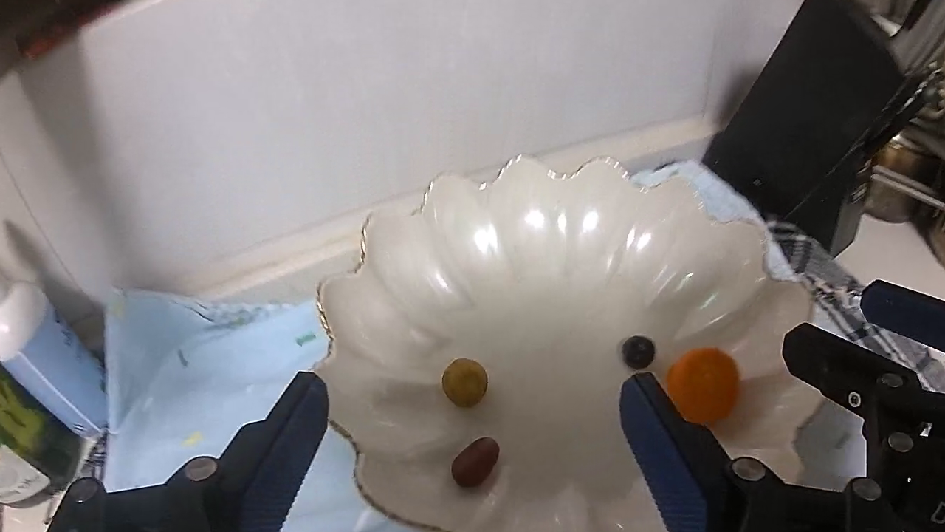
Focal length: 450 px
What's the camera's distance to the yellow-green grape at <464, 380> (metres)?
Around 0.246 metres.
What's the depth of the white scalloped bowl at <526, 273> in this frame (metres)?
Around 0.325 metres.
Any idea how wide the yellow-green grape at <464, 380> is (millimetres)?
Around 26 millimetres.
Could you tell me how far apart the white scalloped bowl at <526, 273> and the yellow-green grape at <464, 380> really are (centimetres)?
Around 10.6 centimetres.
